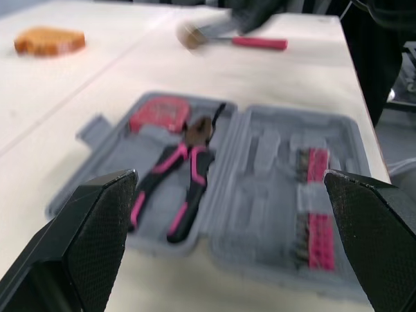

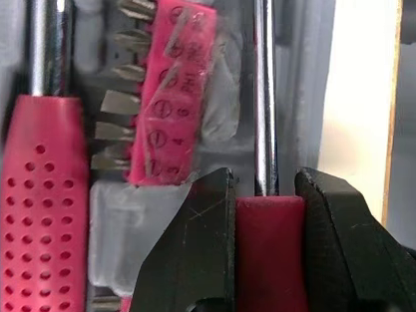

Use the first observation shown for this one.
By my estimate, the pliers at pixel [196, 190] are twenty-three centimetres from the camera.
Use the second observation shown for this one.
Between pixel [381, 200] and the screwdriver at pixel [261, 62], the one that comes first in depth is the screwdriver at pixel [261, 62].
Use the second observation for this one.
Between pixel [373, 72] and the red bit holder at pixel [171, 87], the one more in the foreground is the red bit holder at pixel [171, 87].
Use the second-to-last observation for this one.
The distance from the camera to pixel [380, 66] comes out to eighty-five centimetres.
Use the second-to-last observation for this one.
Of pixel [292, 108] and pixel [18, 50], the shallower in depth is pixel [292, 108].
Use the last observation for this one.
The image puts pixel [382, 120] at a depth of thirteen centimetres.
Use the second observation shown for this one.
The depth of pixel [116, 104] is ten centimetres.
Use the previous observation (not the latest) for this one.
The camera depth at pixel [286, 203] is twenty-three centimetres.
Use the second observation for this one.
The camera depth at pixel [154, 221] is eleven centimetres.
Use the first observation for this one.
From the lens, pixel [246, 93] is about thirty-seven centimetres away.
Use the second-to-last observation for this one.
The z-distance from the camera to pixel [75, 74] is forty-three centimetres.
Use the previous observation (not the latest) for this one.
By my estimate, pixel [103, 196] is seven centimetres from the camera.
